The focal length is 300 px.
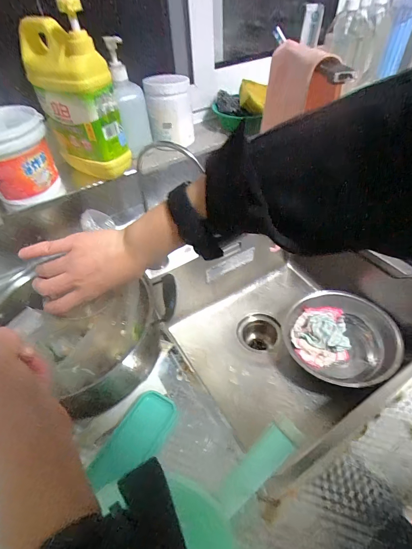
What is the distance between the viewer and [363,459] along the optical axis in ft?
1.297

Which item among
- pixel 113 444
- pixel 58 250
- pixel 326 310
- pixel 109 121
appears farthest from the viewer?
pixel 326 310

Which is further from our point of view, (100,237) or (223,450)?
(223,450)

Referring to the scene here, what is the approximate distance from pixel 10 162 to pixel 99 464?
1.486 feet

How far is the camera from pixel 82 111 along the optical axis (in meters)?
0.457

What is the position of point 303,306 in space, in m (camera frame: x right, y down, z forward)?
(0.247, 0.082, 0.756)

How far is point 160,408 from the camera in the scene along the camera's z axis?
17.54 inches

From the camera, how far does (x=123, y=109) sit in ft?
1.820

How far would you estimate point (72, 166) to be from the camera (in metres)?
0.578

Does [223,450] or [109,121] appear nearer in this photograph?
[223,450]

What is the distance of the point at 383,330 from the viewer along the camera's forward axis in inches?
25.11

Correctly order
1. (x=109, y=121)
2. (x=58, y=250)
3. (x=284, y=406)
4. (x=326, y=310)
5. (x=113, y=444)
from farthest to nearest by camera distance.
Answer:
(x=326, y=310) → (x=284, y=406) → (x=109, y=121) → (x=113, y=444) → (x=58, y=250)

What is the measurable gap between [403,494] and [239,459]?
203 mm

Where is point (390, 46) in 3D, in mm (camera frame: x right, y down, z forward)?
(483, -597, 785)

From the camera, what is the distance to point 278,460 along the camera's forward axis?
0.301 meters

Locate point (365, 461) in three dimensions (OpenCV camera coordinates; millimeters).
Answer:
(210, 246, 394)

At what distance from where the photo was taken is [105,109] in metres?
0.470

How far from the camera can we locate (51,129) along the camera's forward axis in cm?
54.1

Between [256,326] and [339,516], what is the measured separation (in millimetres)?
476

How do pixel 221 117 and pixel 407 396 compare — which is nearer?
pixel 407 396

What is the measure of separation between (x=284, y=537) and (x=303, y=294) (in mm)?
556

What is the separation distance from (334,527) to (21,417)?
0.375m

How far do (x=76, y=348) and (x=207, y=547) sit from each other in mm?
291
